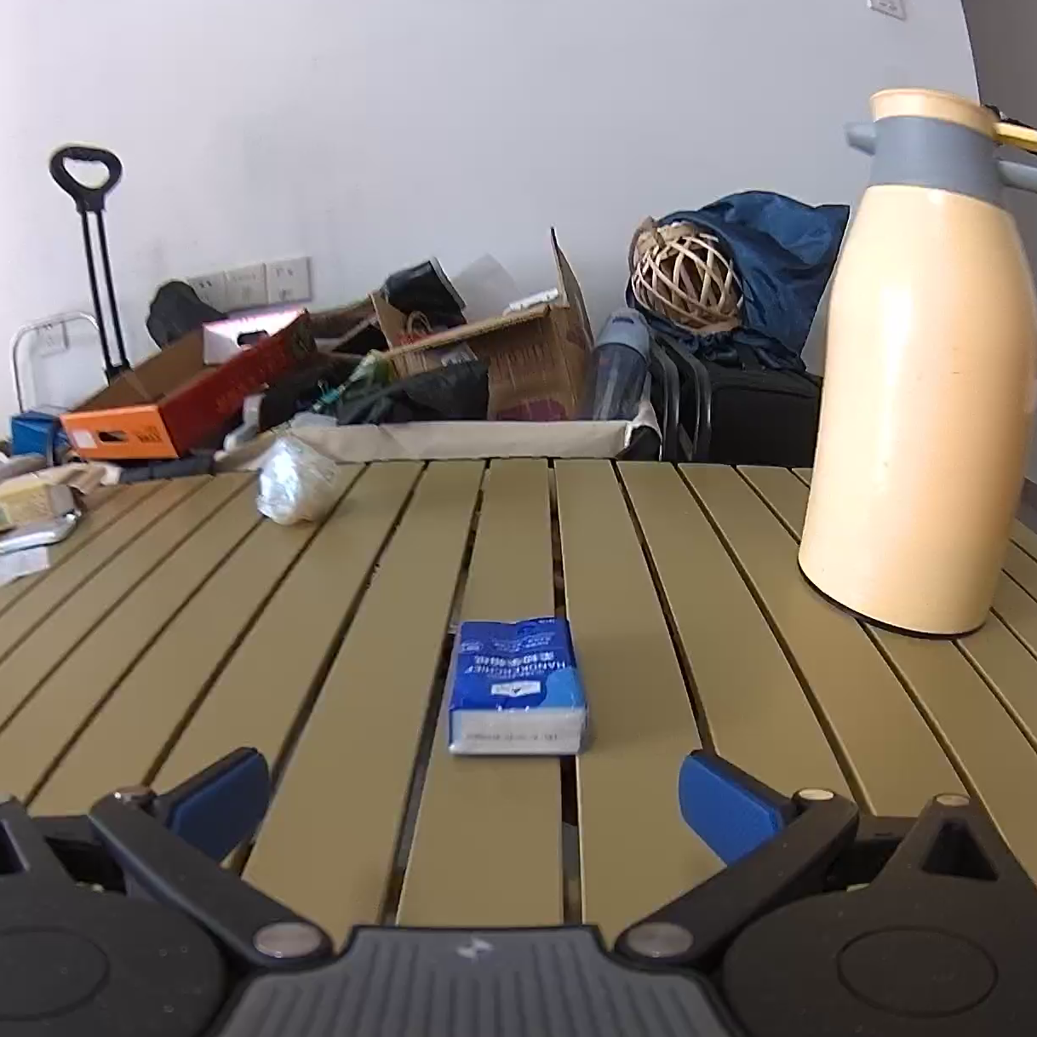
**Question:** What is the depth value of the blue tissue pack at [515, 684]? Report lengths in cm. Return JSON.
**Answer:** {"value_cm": 25.8}

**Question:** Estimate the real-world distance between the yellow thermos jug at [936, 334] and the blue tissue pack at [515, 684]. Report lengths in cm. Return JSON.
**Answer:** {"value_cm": 27.6}

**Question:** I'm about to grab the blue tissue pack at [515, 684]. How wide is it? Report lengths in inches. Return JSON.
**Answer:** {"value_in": 2.1}

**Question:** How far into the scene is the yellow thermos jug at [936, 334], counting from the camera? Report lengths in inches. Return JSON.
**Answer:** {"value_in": 9.3}

